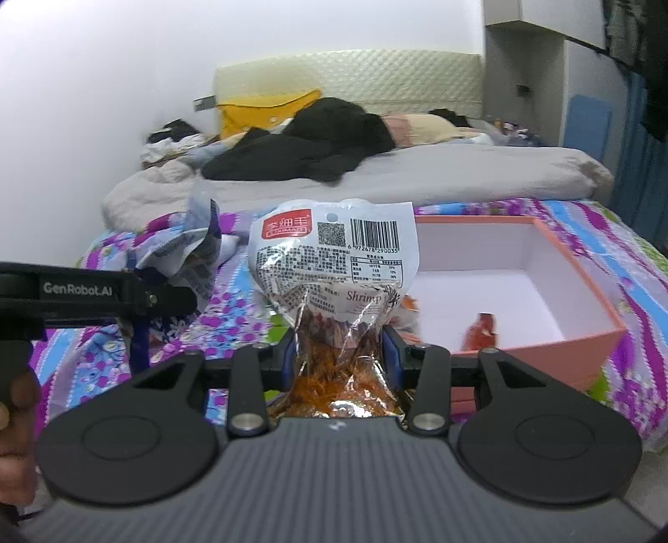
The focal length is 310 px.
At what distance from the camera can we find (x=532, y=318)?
0.446m

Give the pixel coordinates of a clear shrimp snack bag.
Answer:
[334, 267]

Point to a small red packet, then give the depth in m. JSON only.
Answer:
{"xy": [480, 332], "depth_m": 0.406}

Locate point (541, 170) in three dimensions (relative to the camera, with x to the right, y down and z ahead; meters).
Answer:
(0.657, -0.287, 0.826)

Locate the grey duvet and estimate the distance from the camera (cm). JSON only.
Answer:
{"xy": [459, 176], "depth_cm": 81.9}

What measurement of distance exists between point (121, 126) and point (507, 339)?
205.2 centimetres

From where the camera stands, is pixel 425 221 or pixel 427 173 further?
pixel 427 173

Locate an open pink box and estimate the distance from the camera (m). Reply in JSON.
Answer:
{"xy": [585, 338], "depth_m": 0.254}

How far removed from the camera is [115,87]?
1255 millimetres

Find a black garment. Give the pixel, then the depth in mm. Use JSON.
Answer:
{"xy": [309, 146], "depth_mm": 944}

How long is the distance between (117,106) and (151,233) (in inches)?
50.44

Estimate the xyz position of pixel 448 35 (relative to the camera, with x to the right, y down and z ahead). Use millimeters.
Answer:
(748, -1536, 1635)

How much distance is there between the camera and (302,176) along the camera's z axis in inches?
36.03

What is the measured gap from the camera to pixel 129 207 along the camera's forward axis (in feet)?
2.726

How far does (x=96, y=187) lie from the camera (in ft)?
4.066

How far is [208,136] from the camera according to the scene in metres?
1.946

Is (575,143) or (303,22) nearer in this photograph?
(575,143)

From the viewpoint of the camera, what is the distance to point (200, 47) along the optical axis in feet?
5.423

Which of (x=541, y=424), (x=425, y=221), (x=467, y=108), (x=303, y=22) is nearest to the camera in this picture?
(x=541, y=424)

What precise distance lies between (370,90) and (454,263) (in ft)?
5.421

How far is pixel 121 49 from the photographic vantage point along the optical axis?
1.196 metres

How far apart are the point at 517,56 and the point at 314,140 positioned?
182.4 cm
